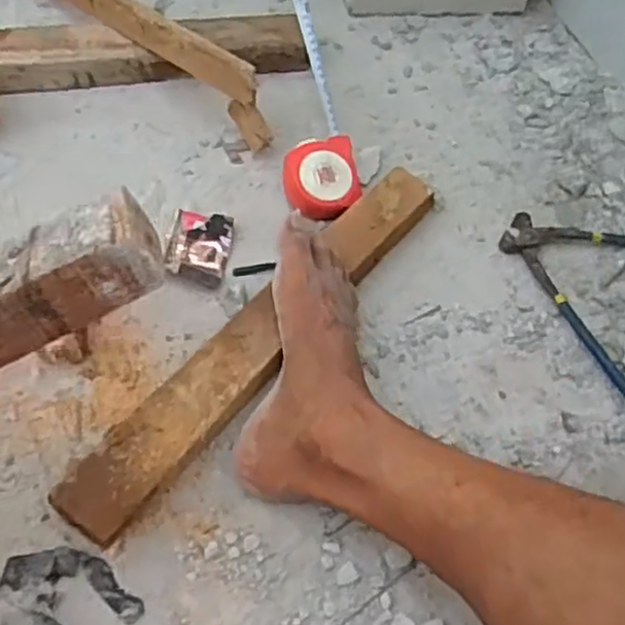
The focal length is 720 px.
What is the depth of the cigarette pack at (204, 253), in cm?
66.8
